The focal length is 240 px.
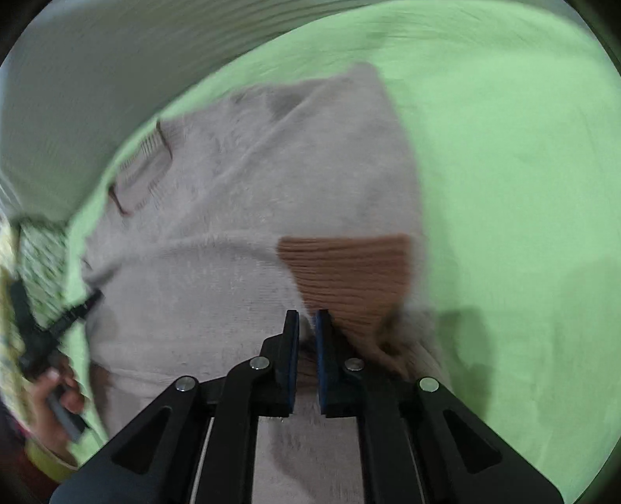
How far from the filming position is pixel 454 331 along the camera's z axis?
91 millimetres

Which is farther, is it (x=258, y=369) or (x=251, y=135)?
(x=251, y=135)

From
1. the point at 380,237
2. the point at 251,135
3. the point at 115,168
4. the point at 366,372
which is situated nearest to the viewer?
the point at 366,372

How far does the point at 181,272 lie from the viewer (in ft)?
0.514

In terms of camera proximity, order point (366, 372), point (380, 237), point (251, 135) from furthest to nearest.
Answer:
point (251, 135) → point (380, 237) → point (366, 372)

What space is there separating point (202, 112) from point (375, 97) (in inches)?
5.97

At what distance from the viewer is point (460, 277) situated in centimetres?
9.3

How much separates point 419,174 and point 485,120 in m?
0.061

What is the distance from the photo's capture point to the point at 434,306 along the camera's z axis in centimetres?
9.7

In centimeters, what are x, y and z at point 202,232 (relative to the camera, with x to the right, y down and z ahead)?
(-7.5, -1.4, 15.5)

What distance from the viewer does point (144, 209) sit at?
0.194 meters

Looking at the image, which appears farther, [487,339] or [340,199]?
[340,199]

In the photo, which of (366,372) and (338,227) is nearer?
(366,372)

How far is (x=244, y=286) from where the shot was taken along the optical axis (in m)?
0.138

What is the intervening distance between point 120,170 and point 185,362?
25.3 centimetres

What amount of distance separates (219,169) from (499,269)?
186 mm

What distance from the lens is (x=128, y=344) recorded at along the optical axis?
0.524 feet

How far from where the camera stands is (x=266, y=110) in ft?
0.506

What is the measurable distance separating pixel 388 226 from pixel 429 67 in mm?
126

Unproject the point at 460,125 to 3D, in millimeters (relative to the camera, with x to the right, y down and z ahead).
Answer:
(85, -72, 103)

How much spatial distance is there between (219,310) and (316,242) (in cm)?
7.7

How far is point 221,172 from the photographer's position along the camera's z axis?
161 millimetres

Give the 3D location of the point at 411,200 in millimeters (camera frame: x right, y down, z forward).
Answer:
(49, -25, 108)
